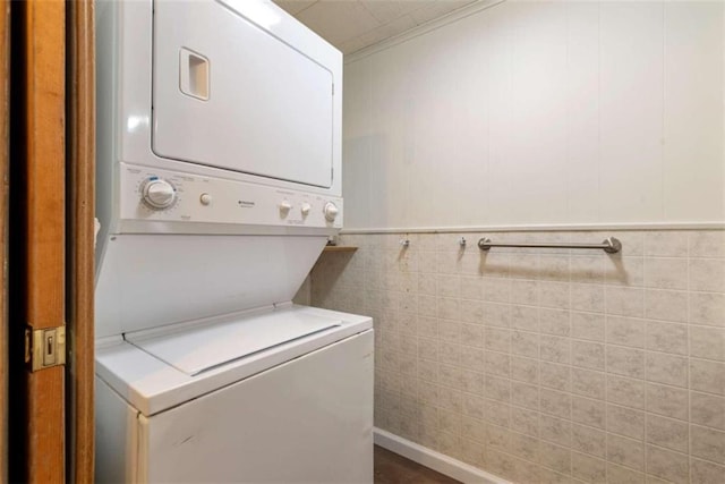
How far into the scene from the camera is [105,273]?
0.88 meters

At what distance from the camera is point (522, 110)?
1617 millimetres

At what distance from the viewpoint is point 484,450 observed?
1731 mm

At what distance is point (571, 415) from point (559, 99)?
142 cm

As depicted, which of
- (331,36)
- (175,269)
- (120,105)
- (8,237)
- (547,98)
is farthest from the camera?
(331,36)

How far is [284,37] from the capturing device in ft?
3.91

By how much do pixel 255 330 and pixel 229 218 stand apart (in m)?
0.39

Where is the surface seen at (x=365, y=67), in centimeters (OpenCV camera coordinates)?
(2, -113, 218)

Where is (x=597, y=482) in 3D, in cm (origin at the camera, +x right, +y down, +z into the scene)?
(101, 103, 144)

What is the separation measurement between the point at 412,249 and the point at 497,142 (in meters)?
0.73

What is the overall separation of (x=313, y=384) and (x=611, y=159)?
148cm

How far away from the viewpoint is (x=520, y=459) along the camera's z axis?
163cm

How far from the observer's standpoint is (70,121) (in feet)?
1.89

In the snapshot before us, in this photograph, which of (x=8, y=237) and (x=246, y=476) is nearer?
(x=8, y=237)

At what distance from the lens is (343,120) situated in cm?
228

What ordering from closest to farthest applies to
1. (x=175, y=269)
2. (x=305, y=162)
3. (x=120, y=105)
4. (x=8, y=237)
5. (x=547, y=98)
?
(x=8, y=237) < (x=120, y=105) < (x=175, y=269) < (x=305, y=162) < (x=547, y=98)

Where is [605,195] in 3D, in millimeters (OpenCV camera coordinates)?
(1026, -196, 1419)

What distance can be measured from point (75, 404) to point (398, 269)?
5.32ft

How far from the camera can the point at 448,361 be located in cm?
185

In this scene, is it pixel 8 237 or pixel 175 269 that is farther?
pixel 175 269

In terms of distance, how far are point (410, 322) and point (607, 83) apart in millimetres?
1483

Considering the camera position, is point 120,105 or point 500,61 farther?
point 500,61

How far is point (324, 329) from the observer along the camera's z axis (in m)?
1.16
